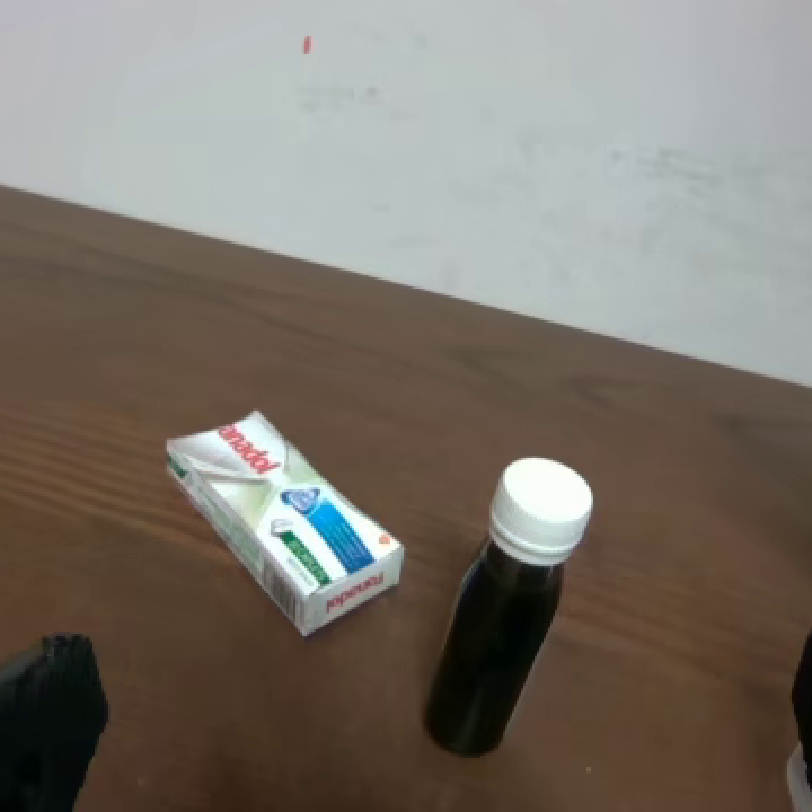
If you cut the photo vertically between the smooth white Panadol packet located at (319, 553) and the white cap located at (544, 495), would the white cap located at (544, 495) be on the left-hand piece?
No

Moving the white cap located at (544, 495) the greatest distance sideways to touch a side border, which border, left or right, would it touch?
Left

